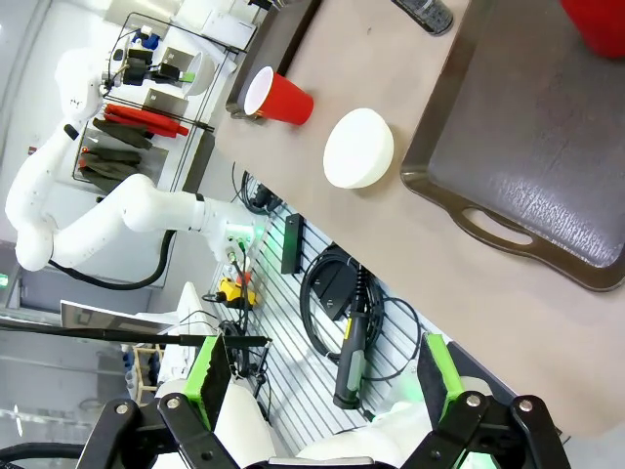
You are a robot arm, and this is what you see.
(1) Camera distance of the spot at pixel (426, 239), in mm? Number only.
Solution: 404
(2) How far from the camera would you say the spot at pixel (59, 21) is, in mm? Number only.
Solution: 2607
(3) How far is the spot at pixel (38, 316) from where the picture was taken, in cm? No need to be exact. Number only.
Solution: 326
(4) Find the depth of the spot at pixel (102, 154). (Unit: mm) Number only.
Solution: 3360
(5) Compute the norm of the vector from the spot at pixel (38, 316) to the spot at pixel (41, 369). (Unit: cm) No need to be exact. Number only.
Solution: 74
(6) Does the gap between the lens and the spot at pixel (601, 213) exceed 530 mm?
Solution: no
